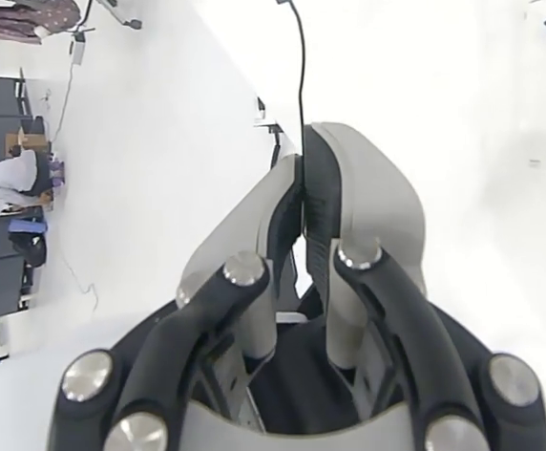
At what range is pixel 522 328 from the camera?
23.6 cm

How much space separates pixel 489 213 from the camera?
0.780 feet

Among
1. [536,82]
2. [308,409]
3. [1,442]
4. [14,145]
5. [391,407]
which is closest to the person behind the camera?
[391,407]

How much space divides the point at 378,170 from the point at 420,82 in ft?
0.61

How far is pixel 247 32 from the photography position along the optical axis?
0.40 m

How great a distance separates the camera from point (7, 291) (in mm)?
4371

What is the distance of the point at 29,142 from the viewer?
13.333 ft

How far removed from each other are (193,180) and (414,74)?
1.80 m

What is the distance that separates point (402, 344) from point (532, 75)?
0.20 metres

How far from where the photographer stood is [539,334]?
0.751ft

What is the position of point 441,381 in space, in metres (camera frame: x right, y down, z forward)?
(0.026, 0.023, 0.067)

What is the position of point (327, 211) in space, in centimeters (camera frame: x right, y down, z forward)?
(1.4, -0.5, 10.7)

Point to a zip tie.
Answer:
(301,69)

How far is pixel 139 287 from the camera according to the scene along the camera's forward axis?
263.9cm

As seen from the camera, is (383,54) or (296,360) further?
(296,360)

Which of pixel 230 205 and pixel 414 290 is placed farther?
pixel 230 205

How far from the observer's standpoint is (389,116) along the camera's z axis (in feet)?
0.92

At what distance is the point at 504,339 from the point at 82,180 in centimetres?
366.2
